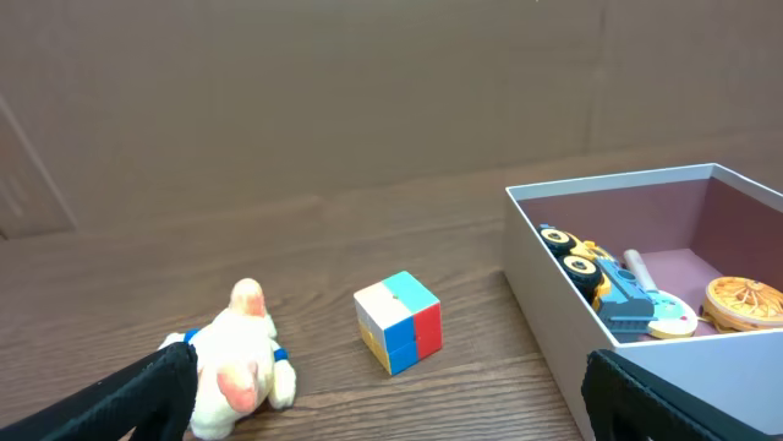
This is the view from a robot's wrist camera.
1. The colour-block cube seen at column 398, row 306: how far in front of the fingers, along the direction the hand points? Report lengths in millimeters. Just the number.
164
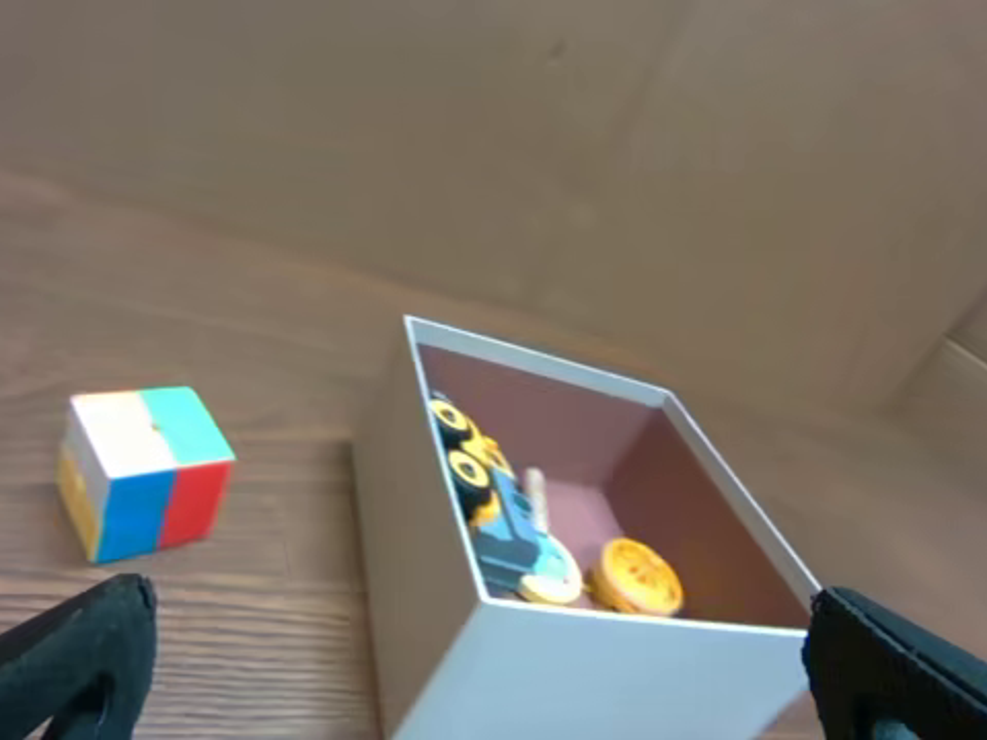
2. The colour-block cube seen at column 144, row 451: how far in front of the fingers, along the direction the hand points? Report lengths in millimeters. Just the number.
148
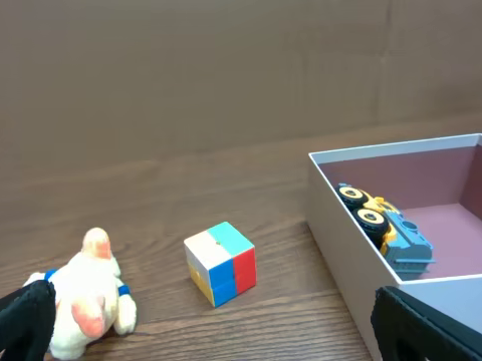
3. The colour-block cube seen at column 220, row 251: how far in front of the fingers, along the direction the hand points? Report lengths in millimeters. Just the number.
163
